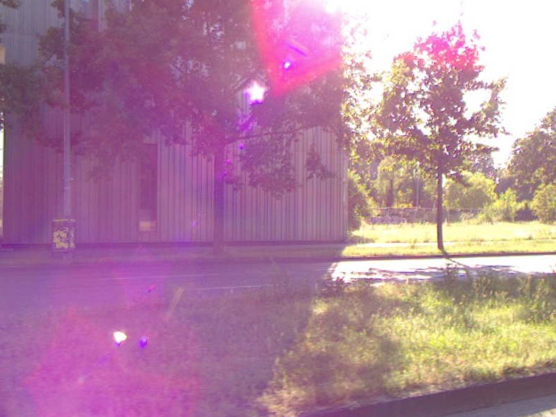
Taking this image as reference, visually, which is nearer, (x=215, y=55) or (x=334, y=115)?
(x=215, y=55)

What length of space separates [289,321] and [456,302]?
2.27 m

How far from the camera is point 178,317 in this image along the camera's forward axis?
23.4 ft

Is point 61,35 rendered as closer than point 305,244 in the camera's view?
Yes

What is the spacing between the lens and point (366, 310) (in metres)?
8.17

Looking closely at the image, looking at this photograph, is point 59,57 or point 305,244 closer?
point 59,57

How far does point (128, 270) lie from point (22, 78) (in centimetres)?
600

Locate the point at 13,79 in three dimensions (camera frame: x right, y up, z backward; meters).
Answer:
(-6.93, 3.22, -17.63)

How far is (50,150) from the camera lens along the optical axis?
1007 inches

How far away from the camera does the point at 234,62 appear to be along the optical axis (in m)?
23.3

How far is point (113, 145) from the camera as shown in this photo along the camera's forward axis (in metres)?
23.8

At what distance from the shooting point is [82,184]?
2624 cm

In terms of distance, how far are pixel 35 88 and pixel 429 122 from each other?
49.9 ft

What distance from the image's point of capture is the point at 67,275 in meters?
14.3

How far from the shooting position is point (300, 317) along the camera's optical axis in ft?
23.6

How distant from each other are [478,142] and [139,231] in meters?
13.7

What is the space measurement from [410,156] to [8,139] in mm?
16541

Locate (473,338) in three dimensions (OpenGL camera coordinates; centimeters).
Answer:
(171, -110, -642)

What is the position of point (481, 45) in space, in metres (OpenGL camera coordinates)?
(7.50, 5.86, -26.97)

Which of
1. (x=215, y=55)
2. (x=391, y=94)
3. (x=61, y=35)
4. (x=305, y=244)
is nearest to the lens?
(x=61, y=35)

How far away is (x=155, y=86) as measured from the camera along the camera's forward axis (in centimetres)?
1935

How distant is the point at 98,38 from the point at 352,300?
13.4 meters

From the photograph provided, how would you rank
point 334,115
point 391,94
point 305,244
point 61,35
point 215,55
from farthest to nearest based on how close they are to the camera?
point 305,244 → point 391,94 → point 334,115 → point 215,55 → point 61,35
